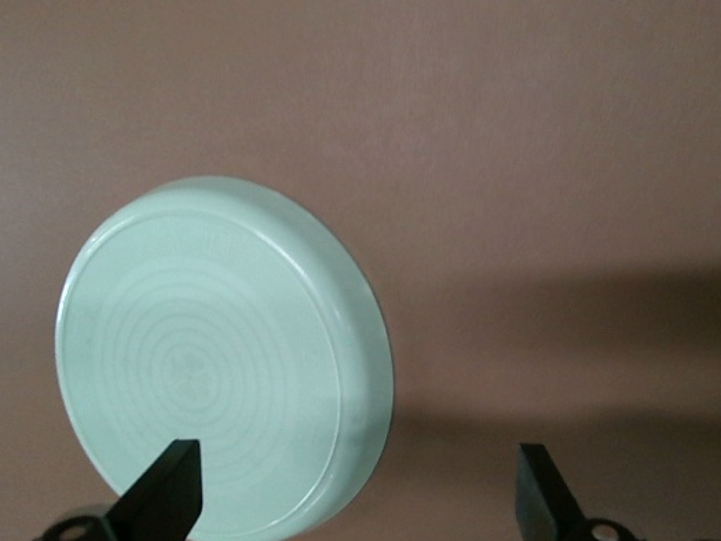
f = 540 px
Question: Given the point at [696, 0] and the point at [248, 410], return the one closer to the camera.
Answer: The point at [696, 0].

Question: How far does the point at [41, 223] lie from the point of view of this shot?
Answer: 0.290 metres.

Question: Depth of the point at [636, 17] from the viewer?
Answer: 0.173 metres.

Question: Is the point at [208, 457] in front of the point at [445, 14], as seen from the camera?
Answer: No.

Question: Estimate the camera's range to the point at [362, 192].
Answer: 0.221 metres.

